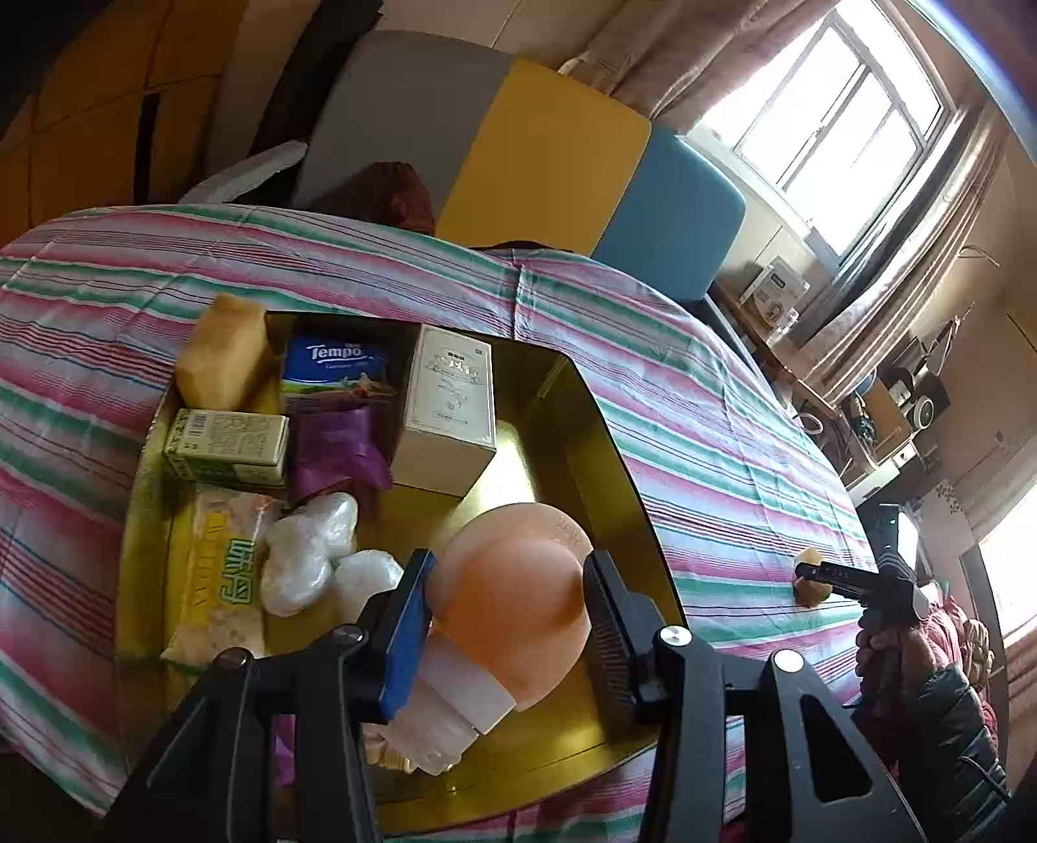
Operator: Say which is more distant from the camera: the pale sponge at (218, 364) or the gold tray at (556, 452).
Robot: The gold tray lies farther out.
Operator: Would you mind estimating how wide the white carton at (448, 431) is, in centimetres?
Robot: Close to 5.1 centimetres.
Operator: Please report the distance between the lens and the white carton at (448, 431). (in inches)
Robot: Roughly 8.1 inches.
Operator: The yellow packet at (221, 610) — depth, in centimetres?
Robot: Depth: 13.1 centimetres.
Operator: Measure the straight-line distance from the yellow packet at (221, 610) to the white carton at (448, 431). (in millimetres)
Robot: About 144 millimetres apart.
